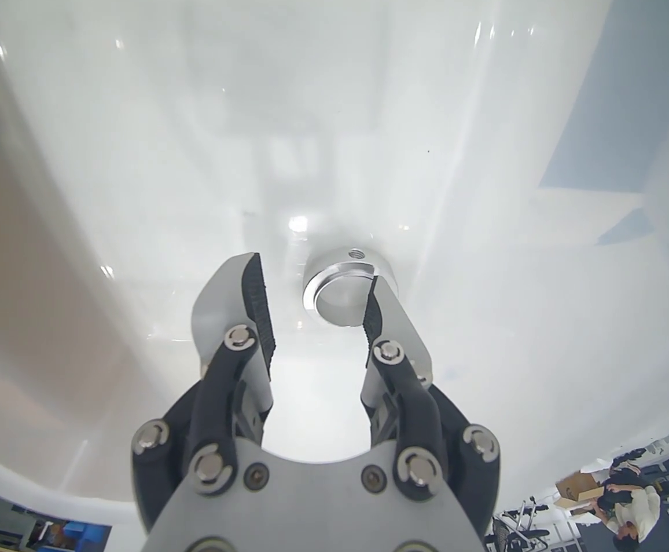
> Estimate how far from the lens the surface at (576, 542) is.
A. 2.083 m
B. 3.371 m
B
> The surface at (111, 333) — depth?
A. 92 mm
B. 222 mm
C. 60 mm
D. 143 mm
D
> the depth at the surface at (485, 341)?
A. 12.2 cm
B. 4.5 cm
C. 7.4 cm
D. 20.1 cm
D
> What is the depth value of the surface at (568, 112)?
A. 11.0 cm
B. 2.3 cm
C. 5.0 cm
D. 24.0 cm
A
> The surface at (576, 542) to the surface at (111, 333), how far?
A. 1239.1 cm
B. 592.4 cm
B
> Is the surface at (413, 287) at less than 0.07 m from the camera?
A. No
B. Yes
A
